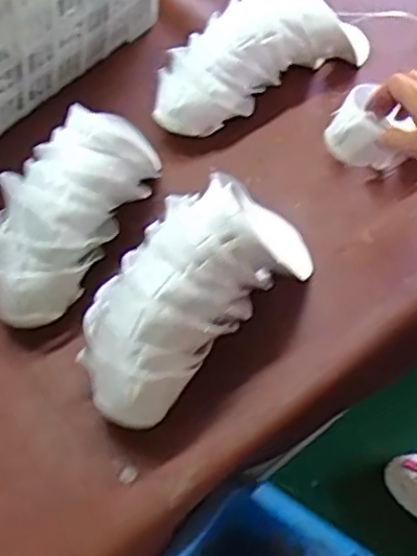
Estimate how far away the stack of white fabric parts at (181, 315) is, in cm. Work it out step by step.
Opposite edges: (95, 407), (287, 221)
Actual span ≈ 27.2 cm
Span in the image = √((287 − 95)² + (407 − 221)²) = 267 px
Focal length ≈ 660 px
Distance = focal length × actual span ÷ span in the image = 660 × 27.2 ÷ 267 = 67.2 cm
